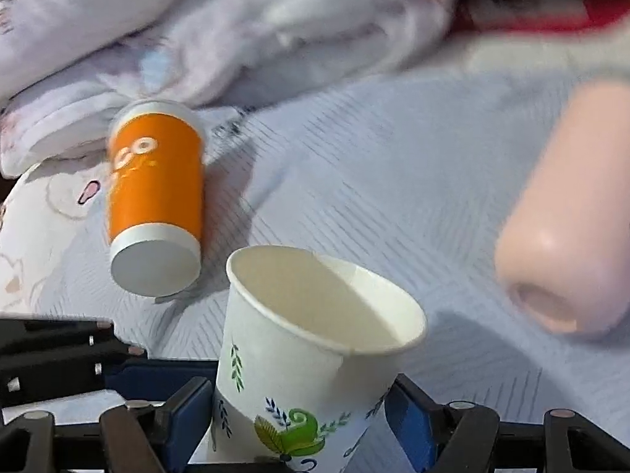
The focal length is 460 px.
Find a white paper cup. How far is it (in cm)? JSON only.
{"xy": [318, 400], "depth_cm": 11.1}
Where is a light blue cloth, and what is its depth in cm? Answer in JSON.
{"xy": [400, 177], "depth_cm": 26.5}
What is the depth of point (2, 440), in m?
0.074
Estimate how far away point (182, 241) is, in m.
0.270
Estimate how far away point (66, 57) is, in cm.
41.5
